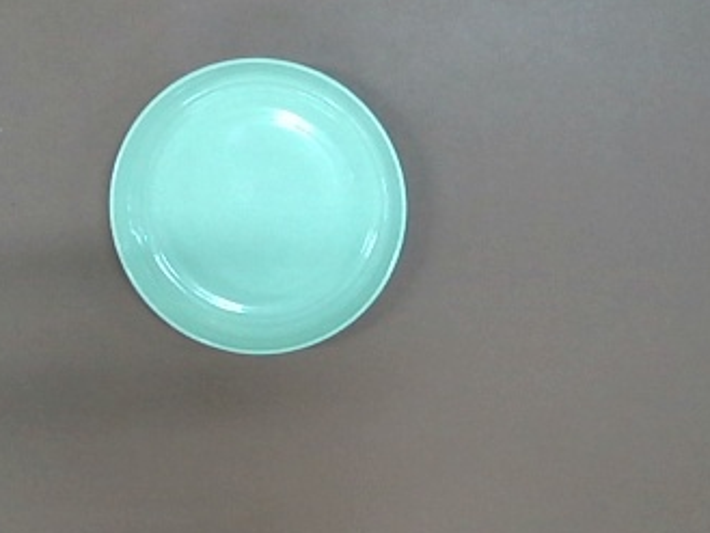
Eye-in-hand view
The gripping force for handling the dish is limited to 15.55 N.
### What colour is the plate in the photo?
mint green

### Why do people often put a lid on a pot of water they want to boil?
to keep the heat in

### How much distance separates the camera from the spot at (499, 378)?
0.60 m

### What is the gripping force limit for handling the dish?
The gripping force limit is 15.55 N.

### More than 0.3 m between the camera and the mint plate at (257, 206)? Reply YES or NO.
YES

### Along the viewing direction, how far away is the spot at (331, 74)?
0.57 m

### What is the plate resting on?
The plate is resting on a plain grey-brown surface.

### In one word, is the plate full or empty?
Empty

